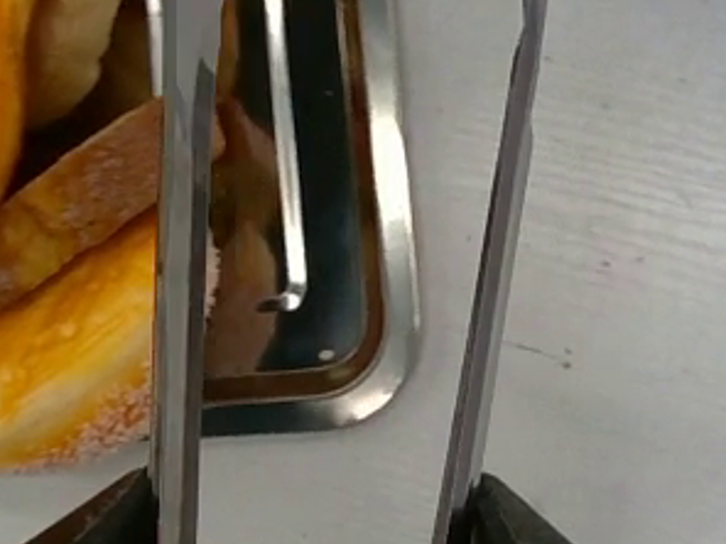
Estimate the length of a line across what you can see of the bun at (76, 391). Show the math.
True span ~ 5.4 cm
Edge pixels: (18, 303), (113, 446)
Apparent span = sqrt((113 - 18)**2 + (446 - 303)**2) = 172 px
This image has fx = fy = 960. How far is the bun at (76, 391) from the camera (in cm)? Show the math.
Distance = focal length * true span / apparent span = 960 * 5.4 / 172 = 30.1 cm
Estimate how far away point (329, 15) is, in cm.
32.4
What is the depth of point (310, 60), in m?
0.327
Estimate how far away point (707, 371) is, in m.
0.304
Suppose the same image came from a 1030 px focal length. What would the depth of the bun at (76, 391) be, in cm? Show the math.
Distance = focal length * true span / apparent span = 1030 * 5.4 / 172 = 32.3 cm
